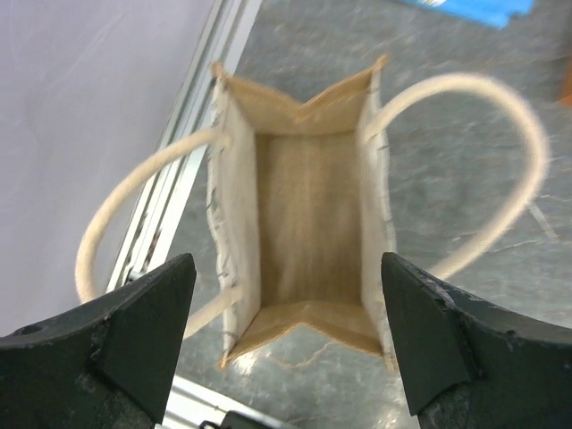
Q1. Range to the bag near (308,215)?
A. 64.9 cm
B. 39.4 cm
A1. B

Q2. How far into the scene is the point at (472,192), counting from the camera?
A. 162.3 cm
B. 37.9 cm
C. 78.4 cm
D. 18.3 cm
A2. B

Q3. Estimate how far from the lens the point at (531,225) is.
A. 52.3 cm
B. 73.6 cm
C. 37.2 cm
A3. C

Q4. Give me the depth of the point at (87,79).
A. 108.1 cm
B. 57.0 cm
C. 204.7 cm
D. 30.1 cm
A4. D

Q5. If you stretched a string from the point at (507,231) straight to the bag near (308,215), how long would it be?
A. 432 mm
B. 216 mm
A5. B

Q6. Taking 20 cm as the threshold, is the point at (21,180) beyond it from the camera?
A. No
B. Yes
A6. B

